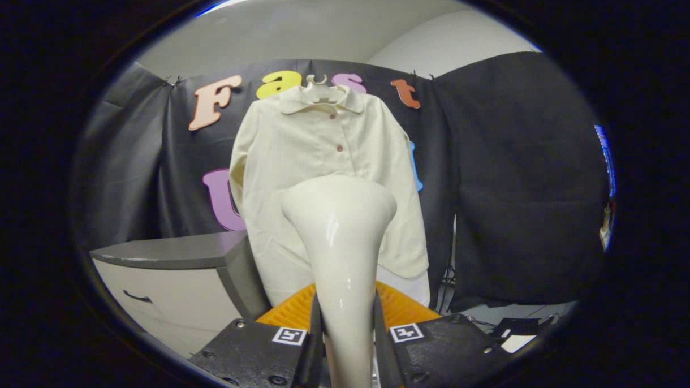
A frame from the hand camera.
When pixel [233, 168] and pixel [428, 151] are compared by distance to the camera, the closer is pixel [233, 168].
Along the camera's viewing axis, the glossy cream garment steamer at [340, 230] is 11.2 centimeters out.
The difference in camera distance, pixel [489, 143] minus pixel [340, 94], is 30.5 centimeters.
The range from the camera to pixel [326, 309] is 9.6 centimeters.
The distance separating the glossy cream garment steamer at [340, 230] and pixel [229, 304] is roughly 22.2 centimeters.
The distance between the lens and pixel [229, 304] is 17.2 centimeters.
